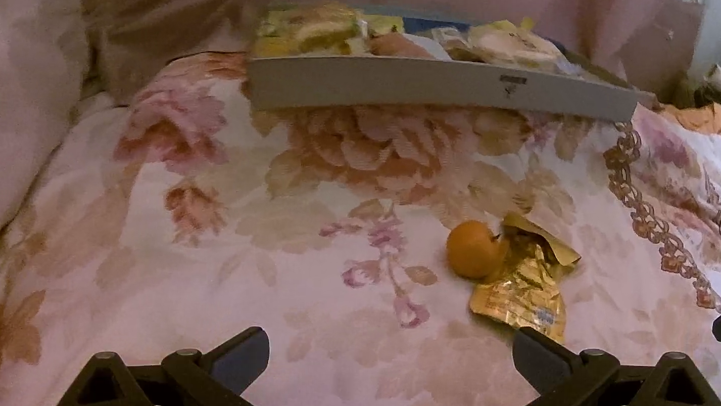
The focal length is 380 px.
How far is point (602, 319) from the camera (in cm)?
22.1
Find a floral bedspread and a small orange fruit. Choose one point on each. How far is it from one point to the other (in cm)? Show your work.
Floral bedspread: at (185, 218), depth ≈ 21.6 cm
Small orange fruit: at (477, 252), depth ≈ 22.1 cm
Gap in the image plane ≈ 18.3 cm
Depth gap = 22.1 − 21.6 = 0.5 cm
Distance = √(gap in the image plane² + depth gap²) = √(18.3² + 0.5²) = 18.3 cm
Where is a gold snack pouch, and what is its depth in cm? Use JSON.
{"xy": [522, 296], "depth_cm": 21.6}
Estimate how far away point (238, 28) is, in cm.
37.2
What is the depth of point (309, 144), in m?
0.27
